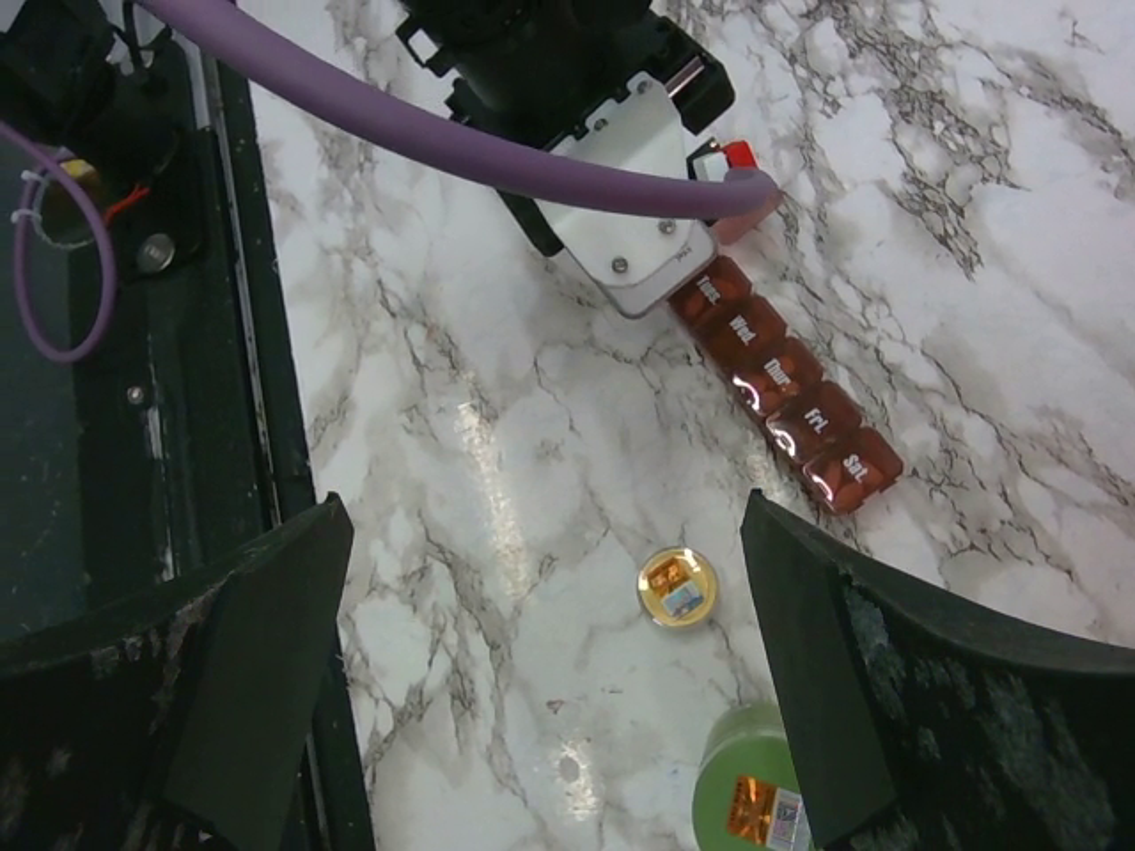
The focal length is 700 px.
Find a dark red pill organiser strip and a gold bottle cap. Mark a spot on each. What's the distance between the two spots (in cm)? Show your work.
Dark red pill organiser strip: at (806, 415), depth ≈ 33.1 cm
Gold bottle cap: at (676, 580), depth ≈ 33.2 cm
Gap across the image ≈ 10.0 cm
Depth gap = 33.2 - 33.1 = 0.1 cm
Distance = √(gap across the image² + depth gap²) = √(10.0² + 0.1²) = 10.0 cm
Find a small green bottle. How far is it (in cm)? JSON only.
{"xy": [747, 789], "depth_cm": 22.1}
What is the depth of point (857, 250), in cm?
36.9
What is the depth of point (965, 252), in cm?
35.6
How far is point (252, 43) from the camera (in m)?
0.117
